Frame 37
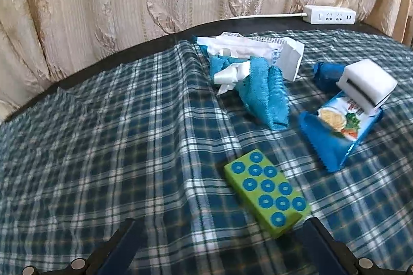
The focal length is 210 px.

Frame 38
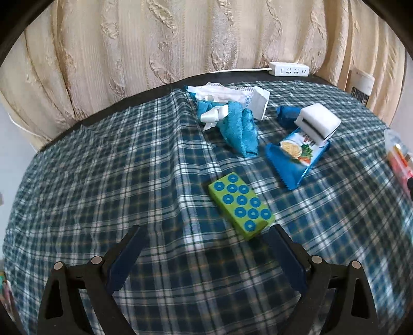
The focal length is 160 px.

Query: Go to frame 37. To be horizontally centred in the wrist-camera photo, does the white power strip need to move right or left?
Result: left
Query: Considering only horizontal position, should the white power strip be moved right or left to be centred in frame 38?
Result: left
